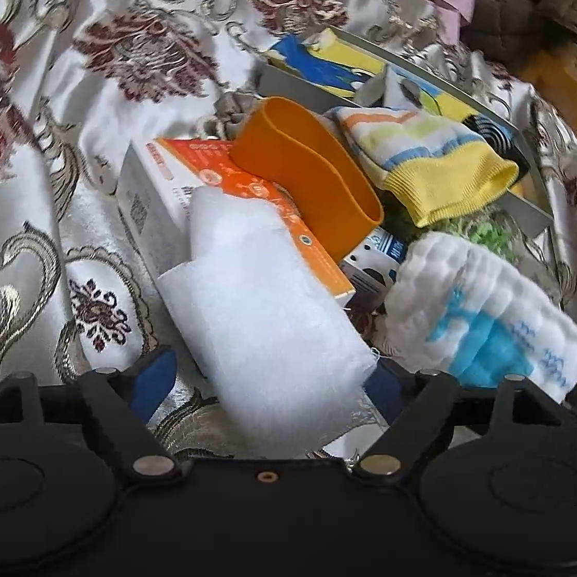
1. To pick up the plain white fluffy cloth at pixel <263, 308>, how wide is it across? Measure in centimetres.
5.2 cm.
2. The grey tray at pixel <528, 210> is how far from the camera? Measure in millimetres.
335 mm.
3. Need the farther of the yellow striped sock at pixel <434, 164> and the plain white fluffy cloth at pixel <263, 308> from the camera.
The yellow striped sock.
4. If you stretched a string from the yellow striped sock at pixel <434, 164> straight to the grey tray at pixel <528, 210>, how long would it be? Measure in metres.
0.192 m.
